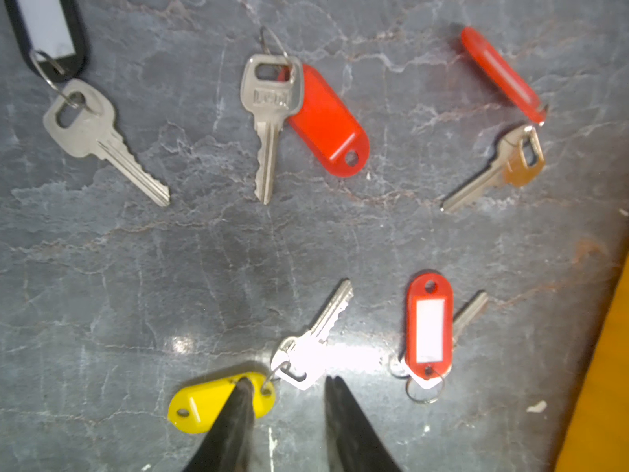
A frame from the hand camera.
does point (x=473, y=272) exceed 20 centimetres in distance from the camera No.
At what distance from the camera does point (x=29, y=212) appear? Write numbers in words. Nine centimetres.
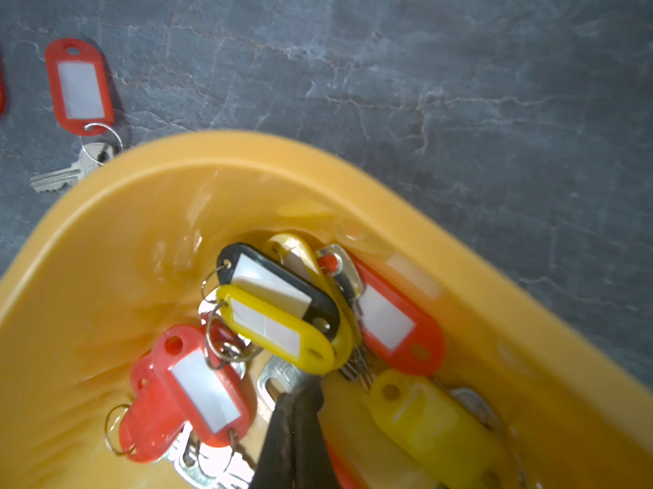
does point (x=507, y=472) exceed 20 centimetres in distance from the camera No.
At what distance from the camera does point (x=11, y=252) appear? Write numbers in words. Twelve centimetres.
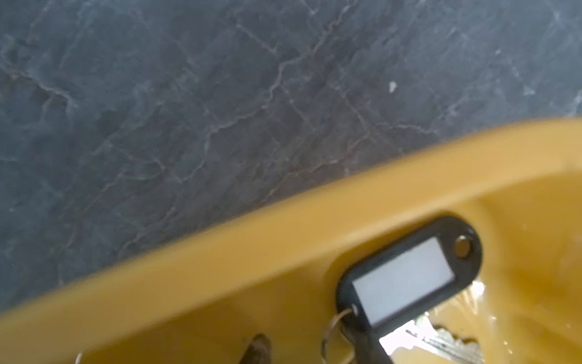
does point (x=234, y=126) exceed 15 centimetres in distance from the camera No.
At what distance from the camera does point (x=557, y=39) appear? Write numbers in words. Ten centimetres.
